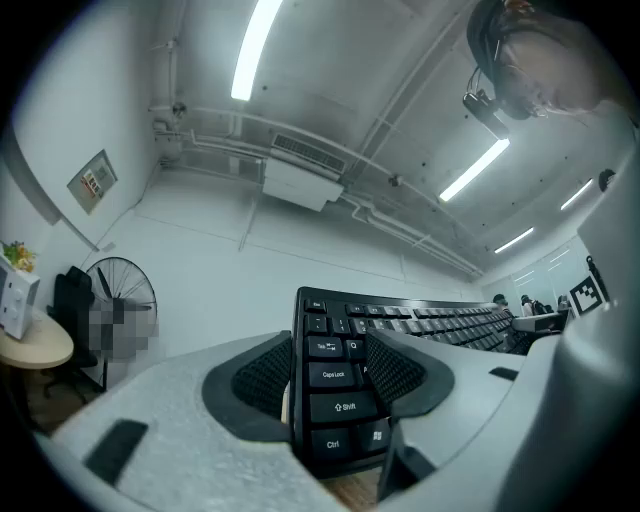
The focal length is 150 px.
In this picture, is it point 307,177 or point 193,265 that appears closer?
point 193,265

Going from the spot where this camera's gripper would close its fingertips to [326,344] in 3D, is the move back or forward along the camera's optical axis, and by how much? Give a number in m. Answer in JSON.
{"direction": "back", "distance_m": 0.019}

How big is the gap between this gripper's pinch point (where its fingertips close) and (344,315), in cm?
1.1

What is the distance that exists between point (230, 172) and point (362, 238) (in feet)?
5.60

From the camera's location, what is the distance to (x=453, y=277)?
315.2cm

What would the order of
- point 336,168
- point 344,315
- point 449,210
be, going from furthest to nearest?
1. point 449,210
2. point 336,168
3. point 344,315

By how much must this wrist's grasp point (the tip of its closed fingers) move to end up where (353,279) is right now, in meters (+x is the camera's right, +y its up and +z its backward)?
(0.318, -0.207, -1.496)

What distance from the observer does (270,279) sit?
3.901 feet

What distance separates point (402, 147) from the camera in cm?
150.5

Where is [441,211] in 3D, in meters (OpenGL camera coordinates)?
(1.964, 0.733, -2.093)

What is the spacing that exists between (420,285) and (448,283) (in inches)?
57.40

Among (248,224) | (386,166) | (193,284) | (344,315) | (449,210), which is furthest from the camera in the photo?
(449,210)

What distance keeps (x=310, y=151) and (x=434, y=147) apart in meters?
1.56

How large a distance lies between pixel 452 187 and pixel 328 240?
169.7 centimetres

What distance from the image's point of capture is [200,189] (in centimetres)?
110.3

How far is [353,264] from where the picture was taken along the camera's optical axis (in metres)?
1.68

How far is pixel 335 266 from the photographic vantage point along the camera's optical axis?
1.55 meters

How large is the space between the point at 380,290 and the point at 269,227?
144.0cm

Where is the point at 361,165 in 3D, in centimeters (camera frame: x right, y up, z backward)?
(45.1, 106.8, -161.1)

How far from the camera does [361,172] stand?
1680mm

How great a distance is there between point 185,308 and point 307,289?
1.22 meters

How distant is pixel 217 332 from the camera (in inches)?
34.16

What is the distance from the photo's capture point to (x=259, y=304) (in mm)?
1081

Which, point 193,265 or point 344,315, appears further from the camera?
point 193,265

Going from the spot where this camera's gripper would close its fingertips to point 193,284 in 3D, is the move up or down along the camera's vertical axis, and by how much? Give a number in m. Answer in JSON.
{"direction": "down", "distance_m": 0.157}

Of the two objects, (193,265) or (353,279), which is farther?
(353,279)

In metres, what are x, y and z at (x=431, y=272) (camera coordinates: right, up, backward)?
(2.143, -0.339, -2.624)
